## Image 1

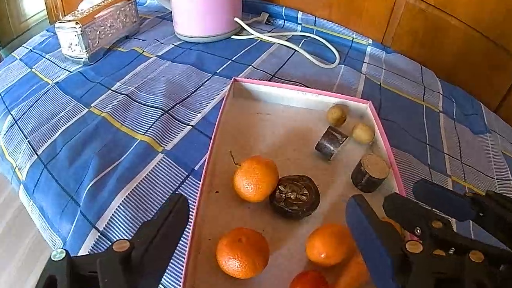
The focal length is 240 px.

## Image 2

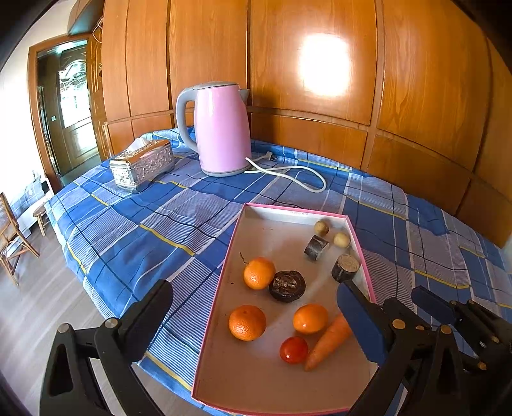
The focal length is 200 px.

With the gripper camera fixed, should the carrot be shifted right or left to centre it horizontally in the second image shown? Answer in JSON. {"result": "left"}
